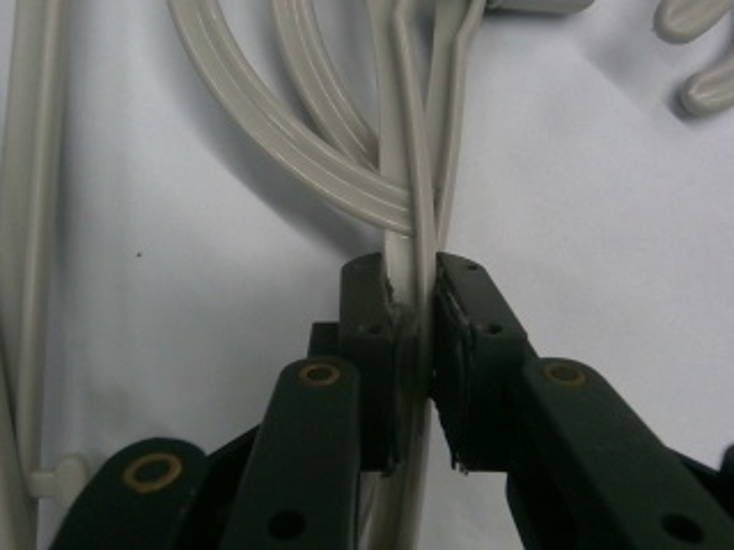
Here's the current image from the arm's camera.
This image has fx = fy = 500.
<question>Judging from the image, how far is pixel <466, 296> from pixel <237, 134>?
(A) 4 cm (B) 28 cm (C) 14 cm (D) 7 cm</question>
<answer>(D)</answer>
<question>How far is pixel <365, 253> located from pixel <21, 140>?
(A) 4 cm (B) 8 cm (C) 2 cm</question>
<answer>(B)</answer>
<question>Could you check if pixel <365, 253> is closer to the camera than 20 cm?
(A) Yes (B) No</question>
<answer>(A)</answer>
<question>farther from camera: pixel <466, 296> or pixel <237, 134>?
(A) pixel <237, 134> (B) pixel <466, 296></question>
<answer>(A)</answer>
<question>Can you tell how far pixel <466, 42> is from the camera?
(A) 19 cm (B) 12 cm (C) 7 cm</question>
<answer>(B)</answer>
<question>Quick one: pixel <602, 200> or pixel <21, 140>, which is farther out from the camera?
(A) pixel <602, 200> (B) pixel <21, 140></question>
<answer>(A)</answer>
<question>Could you check if pixel <322, 294> is closer to the camera than 22 cm?
(A) Yes (B) No</question>
<answer>(A)</answer>
